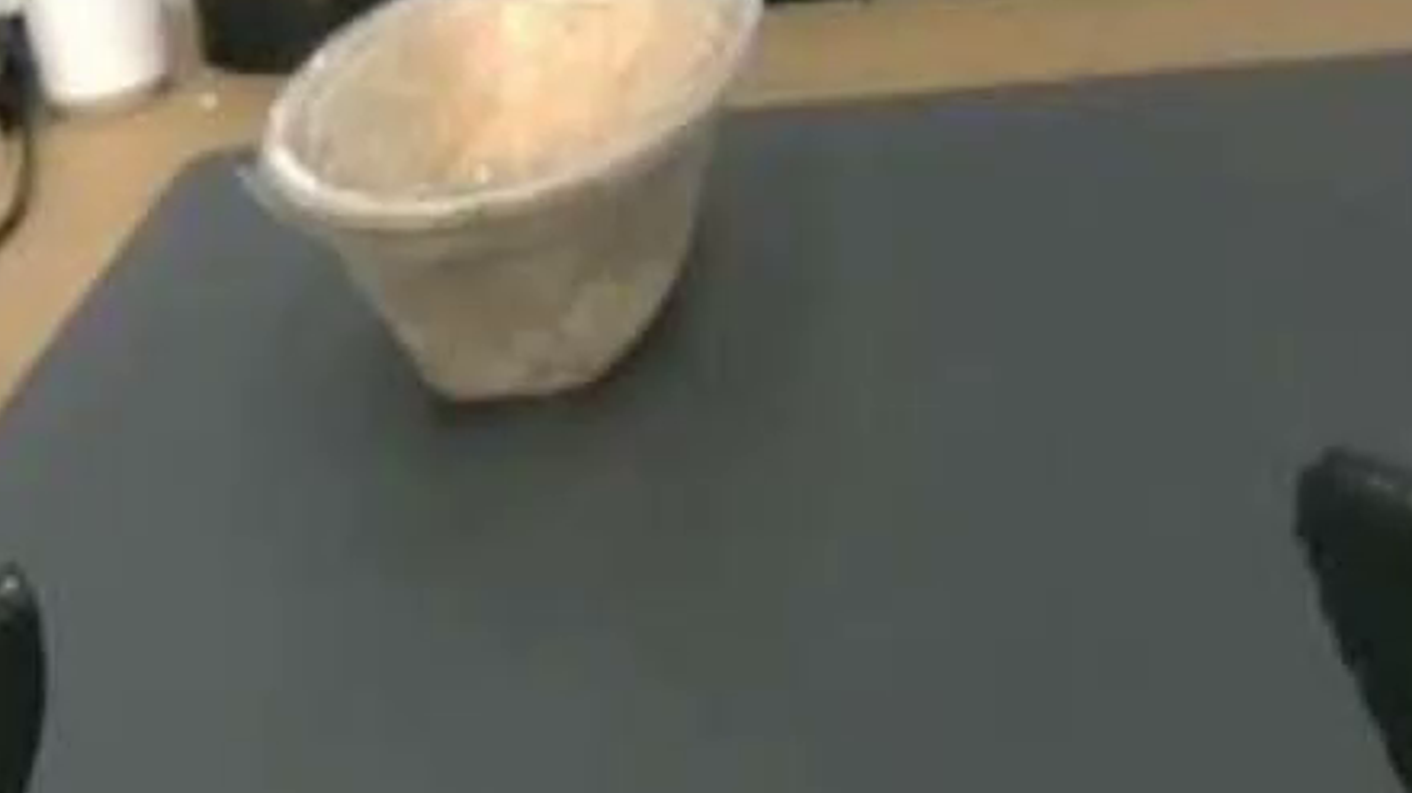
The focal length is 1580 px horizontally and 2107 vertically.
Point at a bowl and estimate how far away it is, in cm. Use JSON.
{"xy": [550, 65], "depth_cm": 56.0}
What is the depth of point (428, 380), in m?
0.46
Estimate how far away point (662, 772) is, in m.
0.33
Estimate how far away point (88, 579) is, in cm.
41.4
